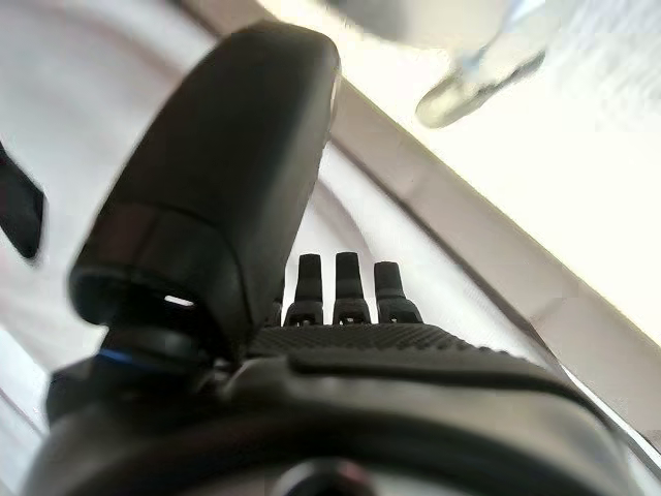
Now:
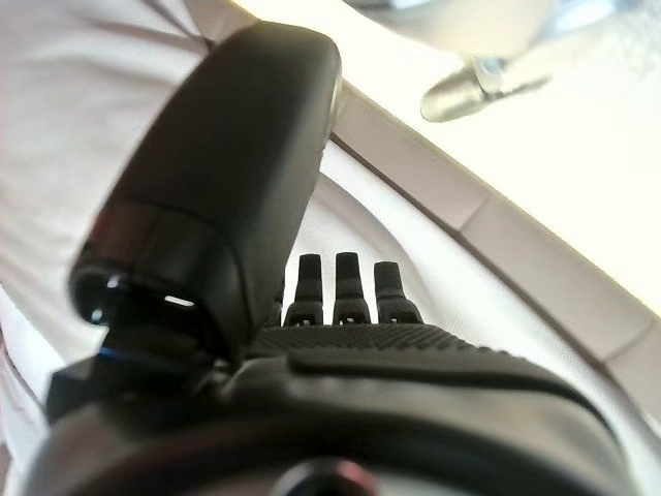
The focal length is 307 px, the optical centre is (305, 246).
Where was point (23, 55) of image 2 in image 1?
out of view
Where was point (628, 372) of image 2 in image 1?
[561, 330]
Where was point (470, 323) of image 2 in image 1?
[417, 283]
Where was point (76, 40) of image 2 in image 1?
out of view
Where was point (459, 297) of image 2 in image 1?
[408, 257]
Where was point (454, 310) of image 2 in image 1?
[403, 270]
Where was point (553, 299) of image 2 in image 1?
[497, 261]
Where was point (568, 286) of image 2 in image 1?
[512, 249]
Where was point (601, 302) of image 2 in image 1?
[541, 264]
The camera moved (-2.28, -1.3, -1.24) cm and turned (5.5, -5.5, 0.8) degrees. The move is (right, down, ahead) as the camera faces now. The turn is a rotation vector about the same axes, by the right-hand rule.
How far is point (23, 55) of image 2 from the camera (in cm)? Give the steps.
Match in image 1: out of view, so can't triangulate
Estimated depth ≈ 42.2 cm
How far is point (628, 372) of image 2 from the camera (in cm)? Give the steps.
Match in image 1: (561, 330)
Lens distortion: small
Without the rotation = (561, 330) rotated by (-5.5, 5.5, -0.8) degrees = (627, 368)
Shift in y = 368 − 372 = -4 px, too small to triangulate
Estimated depth ≈ 38.4 cm
